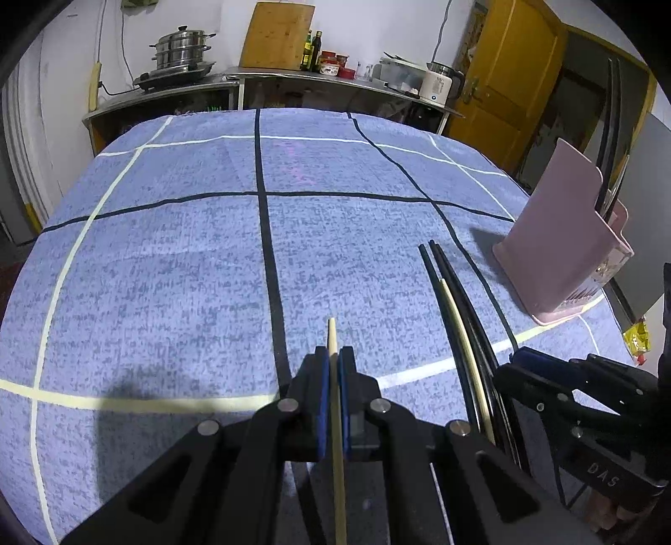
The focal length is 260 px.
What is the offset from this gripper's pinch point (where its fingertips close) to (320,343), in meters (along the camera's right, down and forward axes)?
(-0.006, -0.006, 0.000)

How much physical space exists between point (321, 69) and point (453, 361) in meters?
1.460

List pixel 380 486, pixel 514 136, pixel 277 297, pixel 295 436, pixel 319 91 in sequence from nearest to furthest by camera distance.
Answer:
pixel 295 436 → pixel 380 486 → pixel 277 297 → pixel 319 91 → pixel 514 136

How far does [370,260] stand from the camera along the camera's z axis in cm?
17.4

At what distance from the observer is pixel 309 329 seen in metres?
0.135

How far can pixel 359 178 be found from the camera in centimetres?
24.4

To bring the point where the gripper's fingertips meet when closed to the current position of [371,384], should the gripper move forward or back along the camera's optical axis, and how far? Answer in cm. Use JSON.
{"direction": "back", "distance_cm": 3.8}

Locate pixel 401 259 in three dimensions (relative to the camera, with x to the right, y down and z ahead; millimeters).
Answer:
(51, -21, 182)

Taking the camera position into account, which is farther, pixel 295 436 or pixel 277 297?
pixel 277 297

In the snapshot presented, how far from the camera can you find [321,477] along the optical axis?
9.0 cm

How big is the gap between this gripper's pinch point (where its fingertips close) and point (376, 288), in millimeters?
54

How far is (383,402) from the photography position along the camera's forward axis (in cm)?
8.0

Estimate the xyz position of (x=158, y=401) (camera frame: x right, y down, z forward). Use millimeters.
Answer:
(-81, 53, 92)

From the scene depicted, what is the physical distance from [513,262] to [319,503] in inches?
9.60

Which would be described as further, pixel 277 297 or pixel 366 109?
pixel 366 109

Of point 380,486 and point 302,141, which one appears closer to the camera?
point 380,486

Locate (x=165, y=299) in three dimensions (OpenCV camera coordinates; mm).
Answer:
(-95, 6, 125)

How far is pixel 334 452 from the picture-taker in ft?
0.311

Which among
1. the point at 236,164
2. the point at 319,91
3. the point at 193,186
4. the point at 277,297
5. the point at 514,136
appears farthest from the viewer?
the point at 514,136

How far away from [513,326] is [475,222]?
13.0 cm

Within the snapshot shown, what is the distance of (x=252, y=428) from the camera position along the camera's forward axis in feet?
0.219

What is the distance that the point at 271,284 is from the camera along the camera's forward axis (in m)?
0.147

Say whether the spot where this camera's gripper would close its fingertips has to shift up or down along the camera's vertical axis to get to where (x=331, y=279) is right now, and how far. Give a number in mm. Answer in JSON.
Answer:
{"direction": "up", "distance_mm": 40}

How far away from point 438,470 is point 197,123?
1.498ft

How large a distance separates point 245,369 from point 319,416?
53 millimetres

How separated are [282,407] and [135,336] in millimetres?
94

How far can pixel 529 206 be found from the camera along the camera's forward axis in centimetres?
17.6
